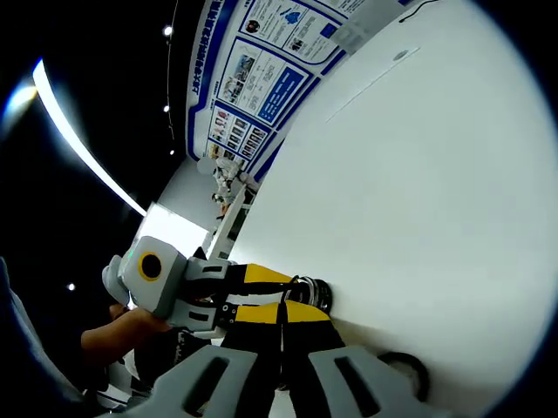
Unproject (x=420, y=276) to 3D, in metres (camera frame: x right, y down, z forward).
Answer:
(0.075, 0.033, 0.076)

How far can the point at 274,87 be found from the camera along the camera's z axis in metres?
1.939

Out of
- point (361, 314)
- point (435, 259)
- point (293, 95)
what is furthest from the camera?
point (293, 95)

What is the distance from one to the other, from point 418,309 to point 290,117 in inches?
105.46

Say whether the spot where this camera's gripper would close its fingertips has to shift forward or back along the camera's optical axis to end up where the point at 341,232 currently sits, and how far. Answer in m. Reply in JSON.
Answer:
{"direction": "forward", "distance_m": 0.039}

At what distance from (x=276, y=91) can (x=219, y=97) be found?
0.936 m

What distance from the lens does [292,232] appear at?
26.4cm

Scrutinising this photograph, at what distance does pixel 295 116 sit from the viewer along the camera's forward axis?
7.535 ft

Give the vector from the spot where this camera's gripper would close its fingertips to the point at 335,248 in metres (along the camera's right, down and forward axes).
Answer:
(0.044, -0.032, 0.035)

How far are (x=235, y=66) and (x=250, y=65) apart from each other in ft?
0.698

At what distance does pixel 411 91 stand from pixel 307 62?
2.068m

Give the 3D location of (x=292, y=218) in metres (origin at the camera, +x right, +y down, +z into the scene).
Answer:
(0.016, 0.003, 0.292)

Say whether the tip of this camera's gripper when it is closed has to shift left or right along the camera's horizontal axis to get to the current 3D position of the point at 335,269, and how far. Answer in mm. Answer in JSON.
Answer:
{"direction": "right", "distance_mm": 40}

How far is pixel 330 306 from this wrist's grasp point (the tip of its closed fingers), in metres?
0.034

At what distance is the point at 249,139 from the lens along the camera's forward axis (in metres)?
2.975

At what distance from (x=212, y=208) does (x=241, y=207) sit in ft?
7.383

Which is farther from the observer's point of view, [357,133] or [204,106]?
[204,106]

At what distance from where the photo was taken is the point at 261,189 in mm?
723

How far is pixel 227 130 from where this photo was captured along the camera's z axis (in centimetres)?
287.5

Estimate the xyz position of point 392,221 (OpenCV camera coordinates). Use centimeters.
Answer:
(7.8, 0.4, 11.4)

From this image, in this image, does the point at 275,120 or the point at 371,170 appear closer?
the point at 371,170

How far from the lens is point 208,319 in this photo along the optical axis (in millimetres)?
133

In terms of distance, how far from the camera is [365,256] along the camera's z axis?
0.124 metres

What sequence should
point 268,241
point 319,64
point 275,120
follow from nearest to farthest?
point 268,241, point 319,64, point 275,120

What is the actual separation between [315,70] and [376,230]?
2214 millimetres

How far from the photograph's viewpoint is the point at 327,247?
0.173 meters

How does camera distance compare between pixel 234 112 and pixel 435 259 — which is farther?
pixel 234 112
